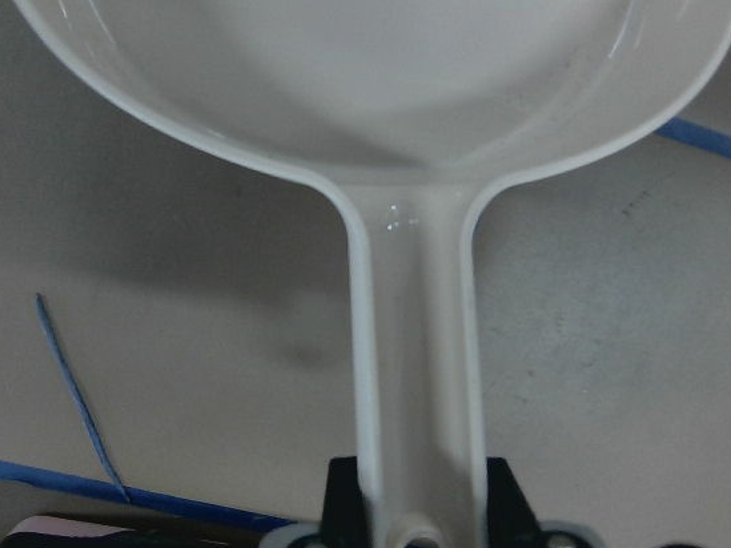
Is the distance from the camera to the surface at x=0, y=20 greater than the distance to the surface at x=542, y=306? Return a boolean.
false

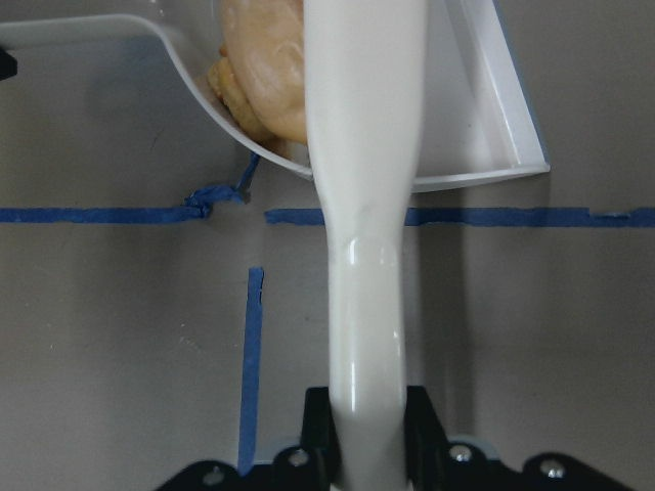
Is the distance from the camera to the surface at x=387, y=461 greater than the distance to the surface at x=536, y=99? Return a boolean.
false

